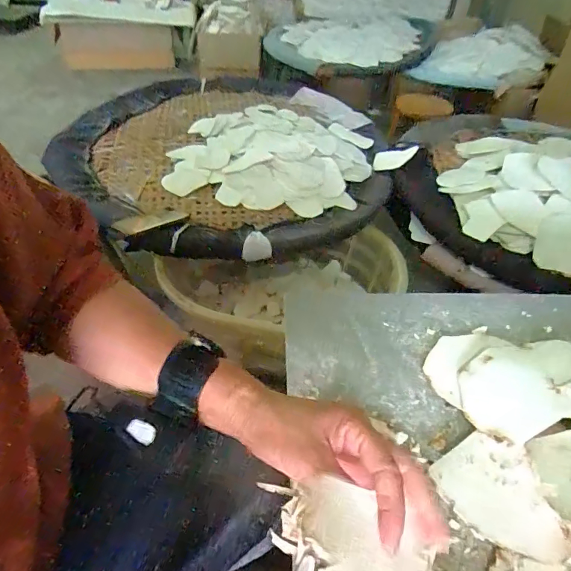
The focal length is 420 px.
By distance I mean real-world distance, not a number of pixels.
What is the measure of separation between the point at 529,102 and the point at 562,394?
2.068 meters

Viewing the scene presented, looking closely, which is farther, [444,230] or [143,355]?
[444,230]

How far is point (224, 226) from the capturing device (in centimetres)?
102.7

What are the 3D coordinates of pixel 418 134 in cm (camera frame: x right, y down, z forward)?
(40.6, -45.9, 128.8)

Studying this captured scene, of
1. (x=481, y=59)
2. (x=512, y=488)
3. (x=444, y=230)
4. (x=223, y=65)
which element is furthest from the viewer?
(x=223, y=65)

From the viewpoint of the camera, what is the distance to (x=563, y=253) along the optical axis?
90.9cm

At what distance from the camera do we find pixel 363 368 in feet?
1.547

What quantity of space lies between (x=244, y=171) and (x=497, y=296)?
0.731m

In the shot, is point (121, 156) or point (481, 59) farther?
point (481, 59)

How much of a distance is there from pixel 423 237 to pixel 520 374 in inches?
27.09

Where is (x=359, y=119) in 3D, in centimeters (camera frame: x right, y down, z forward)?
(25.0, -56.3, 143.5)

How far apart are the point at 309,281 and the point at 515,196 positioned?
528 millimetres

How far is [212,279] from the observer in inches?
39.38

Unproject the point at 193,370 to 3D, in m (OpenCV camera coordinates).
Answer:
(-0.069, 0.063, 0.315)

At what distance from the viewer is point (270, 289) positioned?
1.048 m

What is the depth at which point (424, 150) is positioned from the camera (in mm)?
1202

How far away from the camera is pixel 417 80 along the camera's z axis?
220.0 cm

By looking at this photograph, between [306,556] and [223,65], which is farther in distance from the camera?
[223,65]

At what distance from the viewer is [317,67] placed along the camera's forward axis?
2.168 metres

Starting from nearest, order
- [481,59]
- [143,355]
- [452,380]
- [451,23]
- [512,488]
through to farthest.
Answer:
1. [143,355]
2. [512,488]
3. [452,380]
4. [481,59]
5. [451,23]

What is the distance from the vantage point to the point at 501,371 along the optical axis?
0.443 meters

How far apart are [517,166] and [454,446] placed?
899mm

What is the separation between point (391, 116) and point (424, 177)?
3.343ft
